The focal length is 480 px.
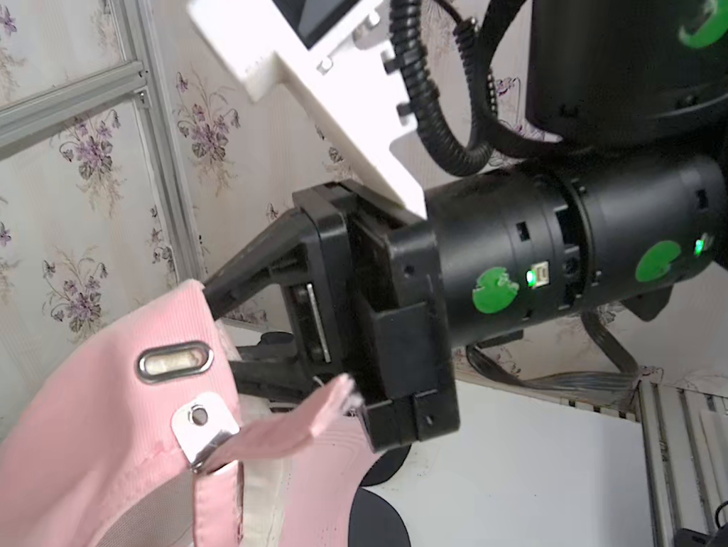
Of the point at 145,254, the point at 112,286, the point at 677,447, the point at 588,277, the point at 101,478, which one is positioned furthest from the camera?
the point at 145,254

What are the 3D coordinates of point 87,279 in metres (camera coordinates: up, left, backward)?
(-0.008, 0.424, -0.675)

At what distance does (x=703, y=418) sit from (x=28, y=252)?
0.903 meters

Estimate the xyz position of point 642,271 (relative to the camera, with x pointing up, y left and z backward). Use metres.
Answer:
(-0.001, -0.090, -0.178)

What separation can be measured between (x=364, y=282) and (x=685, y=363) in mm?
700

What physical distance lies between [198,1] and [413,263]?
9.0cm

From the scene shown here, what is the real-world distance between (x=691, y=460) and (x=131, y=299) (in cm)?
81.3

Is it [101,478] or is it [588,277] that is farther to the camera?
[588,277]

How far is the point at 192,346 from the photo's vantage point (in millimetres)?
141

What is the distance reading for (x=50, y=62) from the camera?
0.580 m

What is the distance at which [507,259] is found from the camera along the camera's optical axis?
0.164 meters

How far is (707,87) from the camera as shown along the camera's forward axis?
154mm

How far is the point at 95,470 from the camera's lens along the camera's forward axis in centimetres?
12.6

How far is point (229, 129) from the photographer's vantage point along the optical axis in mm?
740

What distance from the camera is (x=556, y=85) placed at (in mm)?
167

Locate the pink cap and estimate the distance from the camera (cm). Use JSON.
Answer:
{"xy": [82, 494], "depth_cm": 12.4}

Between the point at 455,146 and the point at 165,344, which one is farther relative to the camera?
the point at 455,146

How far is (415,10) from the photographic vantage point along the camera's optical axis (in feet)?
0.530
